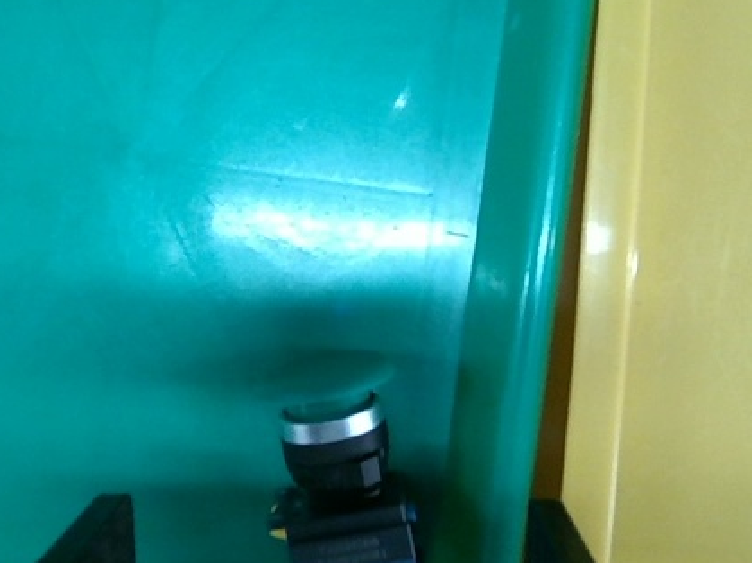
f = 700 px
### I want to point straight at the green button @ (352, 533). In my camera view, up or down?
down

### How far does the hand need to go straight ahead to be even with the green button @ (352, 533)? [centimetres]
1.7cm

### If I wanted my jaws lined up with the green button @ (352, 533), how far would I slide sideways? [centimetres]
right 0.3cm

